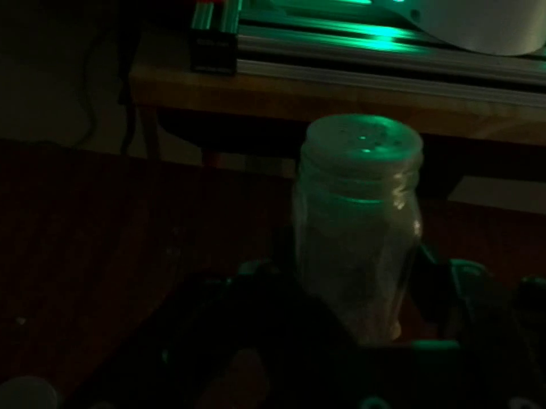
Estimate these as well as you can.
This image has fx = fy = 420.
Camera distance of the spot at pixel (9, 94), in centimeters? It's roughly 147.7 cm from the lens.
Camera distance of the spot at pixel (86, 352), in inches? Roughly 11.0 in.
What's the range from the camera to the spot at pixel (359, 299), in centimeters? It's about 14.3 cm away.
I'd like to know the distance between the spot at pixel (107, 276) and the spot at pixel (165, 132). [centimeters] It's about 16.5 cm.
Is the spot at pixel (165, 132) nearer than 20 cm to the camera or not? no
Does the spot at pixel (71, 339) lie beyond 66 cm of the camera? no
